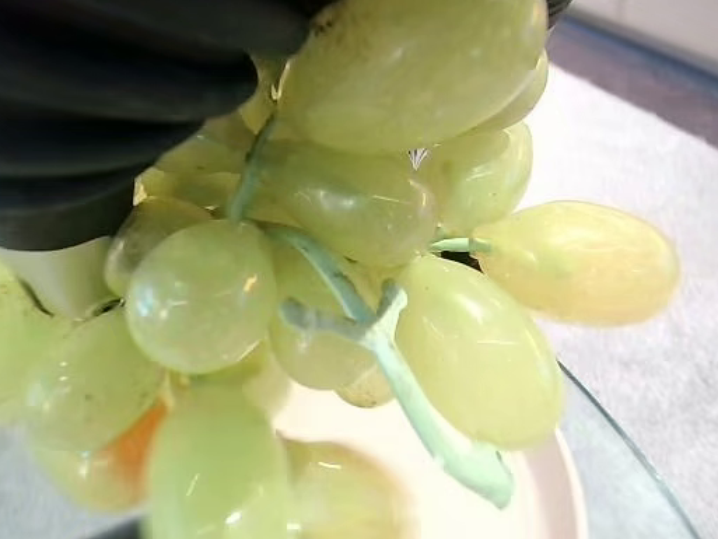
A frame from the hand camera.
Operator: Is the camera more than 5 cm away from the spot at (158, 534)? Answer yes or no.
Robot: Yes
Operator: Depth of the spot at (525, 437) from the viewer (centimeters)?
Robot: Roughly 8.3 cm
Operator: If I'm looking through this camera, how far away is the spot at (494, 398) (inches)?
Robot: Roughly 3.3 in
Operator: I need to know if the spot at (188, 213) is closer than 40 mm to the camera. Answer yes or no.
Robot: No
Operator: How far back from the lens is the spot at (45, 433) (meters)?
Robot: Roughly 0.070 m
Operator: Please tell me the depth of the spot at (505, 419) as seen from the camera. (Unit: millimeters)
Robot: Roughly 82 mm
